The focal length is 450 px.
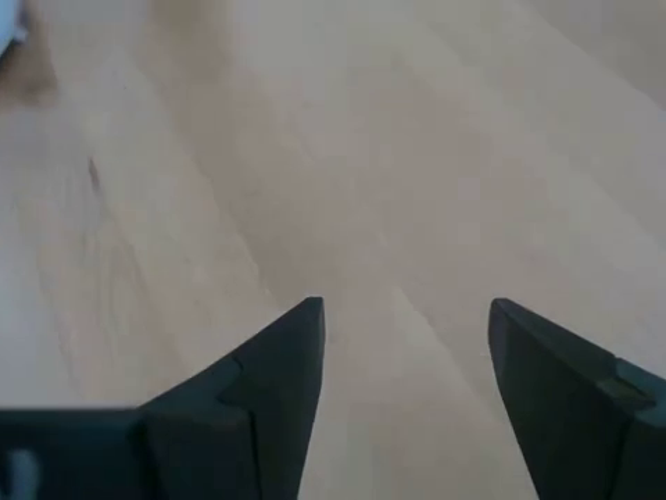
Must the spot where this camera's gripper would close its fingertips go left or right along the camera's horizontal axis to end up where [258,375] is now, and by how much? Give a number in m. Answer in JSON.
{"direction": "left", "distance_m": 0.030}

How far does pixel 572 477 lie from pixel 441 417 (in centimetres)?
9.6

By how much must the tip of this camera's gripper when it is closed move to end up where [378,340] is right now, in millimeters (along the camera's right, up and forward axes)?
(-1, -18, 72)

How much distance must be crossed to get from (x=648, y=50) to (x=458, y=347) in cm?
16.9

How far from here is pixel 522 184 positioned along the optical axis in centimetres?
19.1

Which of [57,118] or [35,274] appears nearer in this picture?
[35,274]

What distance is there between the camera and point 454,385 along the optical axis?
166mm

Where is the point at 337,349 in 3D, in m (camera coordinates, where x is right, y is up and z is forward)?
(0.002, -0.040, 0.183)

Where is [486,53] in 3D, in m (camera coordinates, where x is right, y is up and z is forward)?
(0.078, 0.100, 0.223)

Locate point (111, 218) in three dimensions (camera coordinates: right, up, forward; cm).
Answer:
(-11.3, 1.6, 24.0)

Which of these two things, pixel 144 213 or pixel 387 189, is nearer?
pixel 387 189

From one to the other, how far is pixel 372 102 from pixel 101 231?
152mm

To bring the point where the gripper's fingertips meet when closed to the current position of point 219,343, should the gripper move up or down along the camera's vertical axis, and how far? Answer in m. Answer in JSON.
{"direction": "down", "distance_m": 0.022}

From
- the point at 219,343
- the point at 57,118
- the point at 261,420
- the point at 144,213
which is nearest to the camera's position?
the point at 261,420

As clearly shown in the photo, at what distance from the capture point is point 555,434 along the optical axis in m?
0.075

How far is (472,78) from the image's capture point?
0.219 meters

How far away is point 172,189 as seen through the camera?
0.237 meters

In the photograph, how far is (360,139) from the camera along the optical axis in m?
0.221

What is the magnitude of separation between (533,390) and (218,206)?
7.02 inches

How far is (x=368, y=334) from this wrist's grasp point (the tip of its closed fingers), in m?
0.076

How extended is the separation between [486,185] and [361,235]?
0.060m

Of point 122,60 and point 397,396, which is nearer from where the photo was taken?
point 397,396

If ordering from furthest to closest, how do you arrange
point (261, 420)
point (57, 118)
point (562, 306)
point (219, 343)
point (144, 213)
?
point (57, 118) → point (144, 213) → point (219, 343) → point (562, 306) → point (261, 420)

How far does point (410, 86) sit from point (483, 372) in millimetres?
144

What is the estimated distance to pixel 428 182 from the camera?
20.3 centimetres

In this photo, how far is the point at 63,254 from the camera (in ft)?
0.781

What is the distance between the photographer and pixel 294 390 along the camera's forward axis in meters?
0.077
